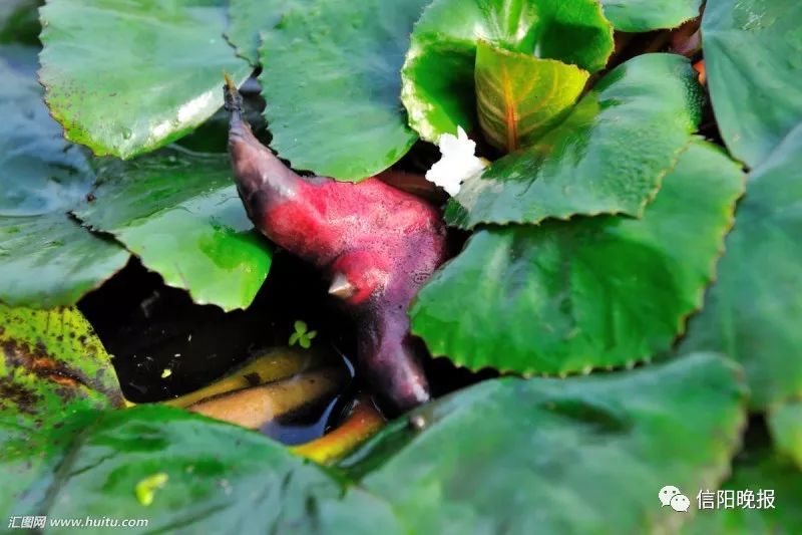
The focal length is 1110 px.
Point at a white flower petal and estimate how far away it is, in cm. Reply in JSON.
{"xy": [455, 162], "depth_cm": 19.2}
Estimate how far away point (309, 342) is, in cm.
19.9
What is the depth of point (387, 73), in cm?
20.6
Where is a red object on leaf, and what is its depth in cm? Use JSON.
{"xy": [349, 250], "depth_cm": 18.7}
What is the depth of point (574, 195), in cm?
17.2
